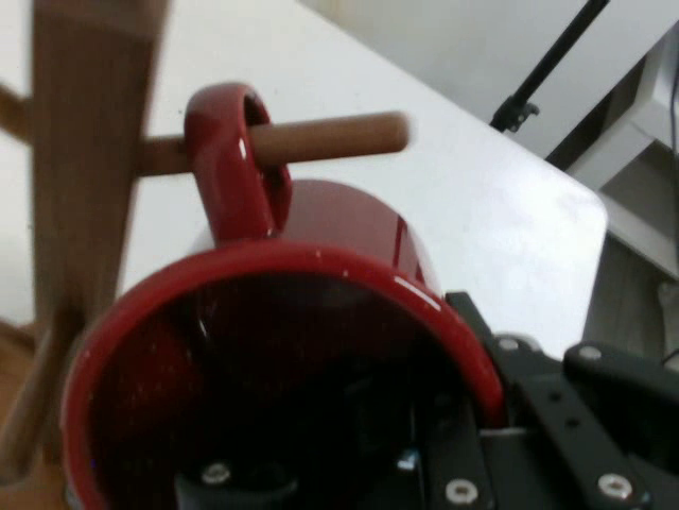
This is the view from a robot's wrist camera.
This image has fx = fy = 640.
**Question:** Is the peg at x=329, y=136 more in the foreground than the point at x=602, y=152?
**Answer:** Yes

